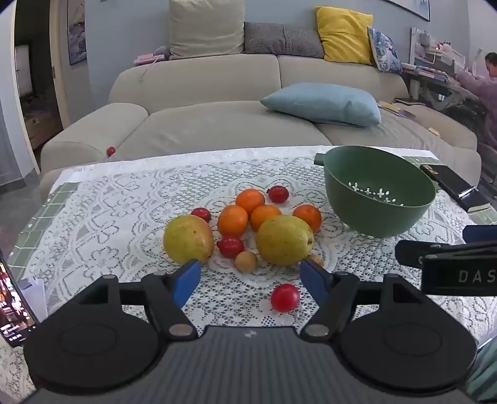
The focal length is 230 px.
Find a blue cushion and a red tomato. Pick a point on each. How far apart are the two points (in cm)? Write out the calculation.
Blue cushion: at (311, 101), depth ~ 75.7 cm
Red tomato: at (230, 246), depth ~ 28.5 cm
Offset across the image ~ 49.7 cm
Depth offset = 75.7 - 28.5 = 47.2 cm
Distance = sqrt(offset across the image**2 + depth offset**2) = sqrt(49.7**2 + 47.2**2) = 68.5 cm
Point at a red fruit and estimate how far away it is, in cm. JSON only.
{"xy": [285, 298], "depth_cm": 22.5}
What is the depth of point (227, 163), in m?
0.519
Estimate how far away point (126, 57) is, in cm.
109.5
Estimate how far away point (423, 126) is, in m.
0.944
